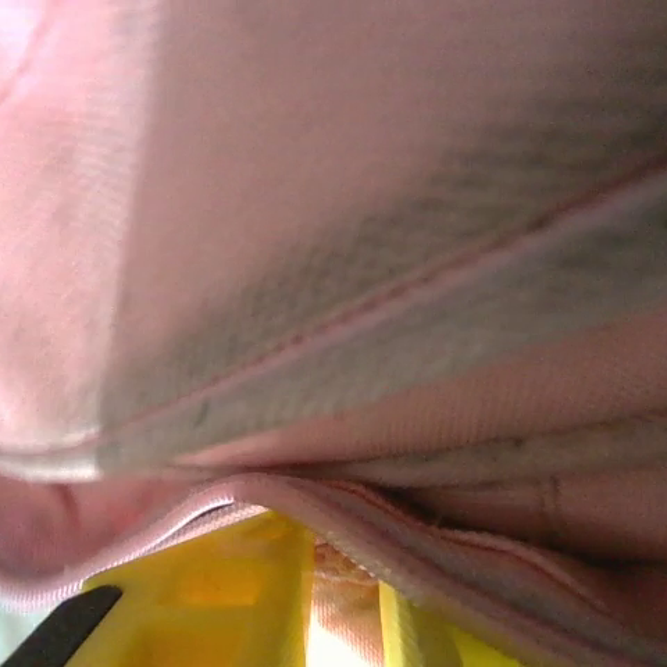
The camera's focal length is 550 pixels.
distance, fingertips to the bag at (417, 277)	46 mm
